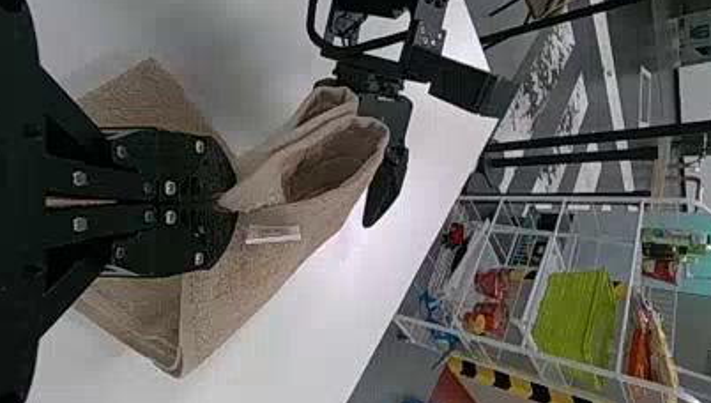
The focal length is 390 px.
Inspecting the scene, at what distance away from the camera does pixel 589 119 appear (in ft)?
13.58

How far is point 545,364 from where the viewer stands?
4.299 feet

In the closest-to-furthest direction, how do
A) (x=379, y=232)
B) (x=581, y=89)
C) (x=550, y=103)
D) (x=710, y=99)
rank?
1. (x=379, y=232)
2. (x=550, y=103)
3. (x=581, y=89)
4. (x=710, y=99)

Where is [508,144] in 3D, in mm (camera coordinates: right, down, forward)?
(821, -308, 2029)

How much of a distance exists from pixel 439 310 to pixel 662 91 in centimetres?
908.3

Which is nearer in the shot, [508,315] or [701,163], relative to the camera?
[508,315]

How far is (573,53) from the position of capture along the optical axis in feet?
12.38

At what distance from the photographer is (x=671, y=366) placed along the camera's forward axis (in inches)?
41.00

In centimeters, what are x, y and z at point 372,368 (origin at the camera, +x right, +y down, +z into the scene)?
(7.8, 76.6, 175.6)

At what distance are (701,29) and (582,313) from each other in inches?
417.73

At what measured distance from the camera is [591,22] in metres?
4.21

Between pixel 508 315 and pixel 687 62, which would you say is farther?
pixel 687 62

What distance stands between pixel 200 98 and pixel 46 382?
25.0 centimetres

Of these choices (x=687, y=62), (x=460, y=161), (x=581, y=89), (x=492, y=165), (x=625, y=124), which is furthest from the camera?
(x=687, y=62)

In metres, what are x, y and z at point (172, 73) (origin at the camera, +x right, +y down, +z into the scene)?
(-0.161, -0.113, 0.340)

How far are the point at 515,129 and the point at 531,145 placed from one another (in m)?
0.91

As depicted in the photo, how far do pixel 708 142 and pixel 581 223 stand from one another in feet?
30.78

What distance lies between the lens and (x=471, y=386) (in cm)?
220.0

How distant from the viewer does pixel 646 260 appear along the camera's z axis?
140.8cm

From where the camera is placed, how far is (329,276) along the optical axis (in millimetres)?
464

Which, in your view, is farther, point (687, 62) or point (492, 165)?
point (687, 62)

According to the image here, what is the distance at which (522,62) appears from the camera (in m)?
2.87

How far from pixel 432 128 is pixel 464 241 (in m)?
1.45
